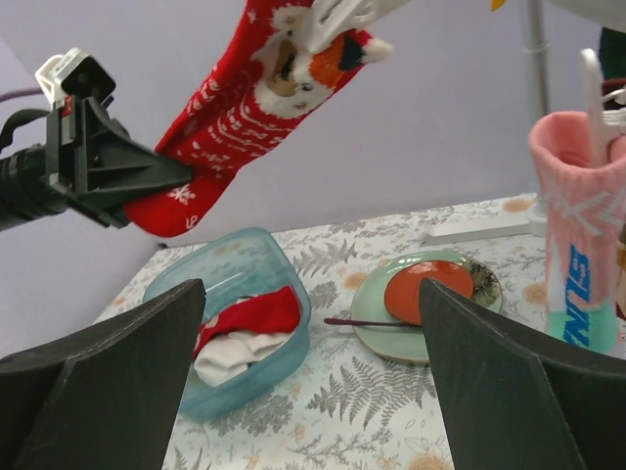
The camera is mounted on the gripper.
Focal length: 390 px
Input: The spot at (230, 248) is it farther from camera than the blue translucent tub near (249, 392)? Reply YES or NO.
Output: YES
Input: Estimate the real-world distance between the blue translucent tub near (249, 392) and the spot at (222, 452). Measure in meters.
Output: roughly 0.076 meters
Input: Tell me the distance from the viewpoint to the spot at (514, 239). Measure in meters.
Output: The camera is 0.569 meters from the spot at (514, 239).
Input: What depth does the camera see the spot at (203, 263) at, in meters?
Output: Around 0.748 meters.
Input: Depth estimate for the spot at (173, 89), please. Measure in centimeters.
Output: That's 75.4 centimeters.
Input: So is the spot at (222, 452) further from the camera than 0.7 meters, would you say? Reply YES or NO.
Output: NO
